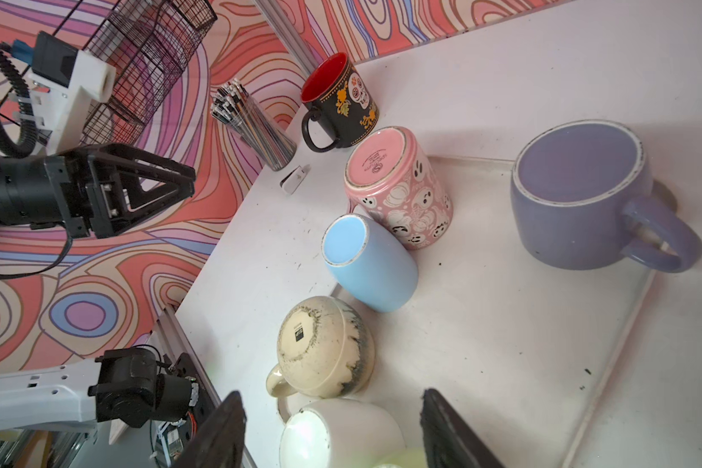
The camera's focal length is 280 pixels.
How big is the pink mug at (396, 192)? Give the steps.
True span ≈ 13.8 cm
Endpoints: (364, 139), (429, 244)
Span in the image = sqrt((429 - 364)^2 + (244 - 139)^2) = 123 px
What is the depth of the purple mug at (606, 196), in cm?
20.6
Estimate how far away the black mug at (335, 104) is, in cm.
47.9
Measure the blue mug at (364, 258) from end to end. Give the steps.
True span ≈ 12.1 cm
Endpoints: (328, 227), (410, 297)
Span in the image = sqrt((410 - 328)^2 + (297 - 227)^2) = 108 px
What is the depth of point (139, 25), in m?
0.557
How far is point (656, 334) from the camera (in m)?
0.204
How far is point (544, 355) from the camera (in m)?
0.236
